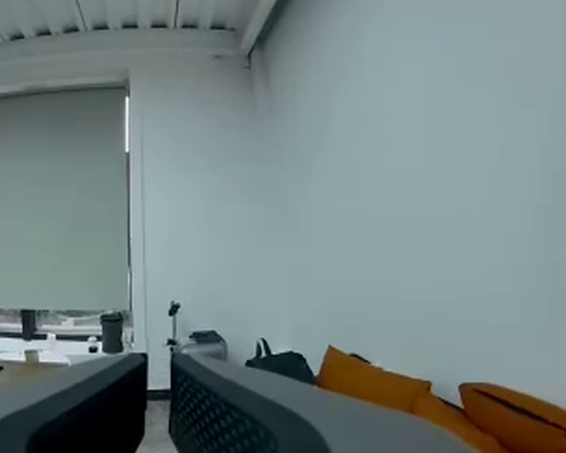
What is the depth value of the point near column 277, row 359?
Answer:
About 3.8 ft
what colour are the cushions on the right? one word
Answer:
Orange
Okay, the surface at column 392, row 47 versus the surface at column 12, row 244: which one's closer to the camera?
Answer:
The surface at column 392, row 47
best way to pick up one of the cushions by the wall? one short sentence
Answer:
Pinch it firmly near an edge or corner, since it's soft and will squash.
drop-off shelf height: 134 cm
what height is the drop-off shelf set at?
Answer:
134 cm
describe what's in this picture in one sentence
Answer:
A room corner with plain pale walls, a window with its blind mostly down, and cushions and a dark bag along the wall, with grey and black gripper parts in the foreground.
